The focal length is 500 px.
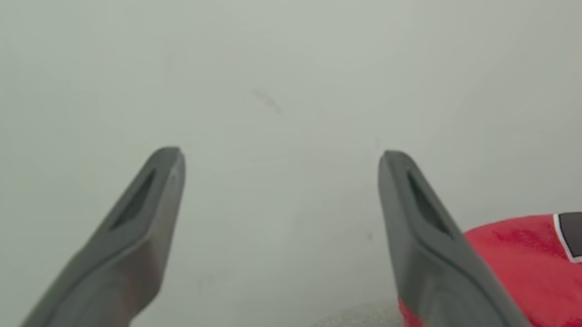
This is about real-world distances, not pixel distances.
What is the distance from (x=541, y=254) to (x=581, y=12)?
0.418 metres

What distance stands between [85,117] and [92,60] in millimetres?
62

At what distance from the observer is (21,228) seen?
0.556m

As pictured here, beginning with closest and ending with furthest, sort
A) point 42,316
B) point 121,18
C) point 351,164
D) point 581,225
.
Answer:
point 42,316 → point 581,225 → point 121,18 → point 351,164

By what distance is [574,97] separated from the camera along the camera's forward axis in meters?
0.583

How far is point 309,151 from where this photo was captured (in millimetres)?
568

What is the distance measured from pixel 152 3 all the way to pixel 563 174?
52.8cm

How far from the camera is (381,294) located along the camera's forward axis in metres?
0.655

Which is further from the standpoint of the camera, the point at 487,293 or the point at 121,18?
the point at 121,18

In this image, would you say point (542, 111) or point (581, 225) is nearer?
point (581, 225)

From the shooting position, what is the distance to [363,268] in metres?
0.639

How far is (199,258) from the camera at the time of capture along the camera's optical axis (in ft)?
1.970

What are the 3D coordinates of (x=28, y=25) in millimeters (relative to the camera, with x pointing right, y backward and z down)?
(-258, -479, -136)

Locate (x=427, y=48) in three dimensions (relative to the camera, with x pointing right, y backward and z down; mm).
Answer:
(149, -540, -127)

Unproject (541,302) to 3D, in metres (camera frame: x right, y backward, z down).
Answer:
(0.112, -0.224, 0.062)

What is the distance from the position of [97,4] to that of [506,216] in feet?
1.766

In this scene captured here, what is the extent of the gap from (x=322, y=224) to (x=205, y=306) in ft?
0.588

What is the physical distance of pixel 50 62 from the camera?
49.4cm

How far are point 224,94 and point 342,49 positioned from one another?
13.5cm

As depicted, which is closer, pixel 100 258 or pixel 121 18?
pixel 100 258

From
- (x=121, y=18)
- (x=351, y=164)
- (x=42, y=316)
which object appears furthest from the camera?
(x=351, y=164)

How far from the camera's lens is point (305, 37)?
20.41 inches

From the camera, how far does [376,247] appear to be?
62.8cm
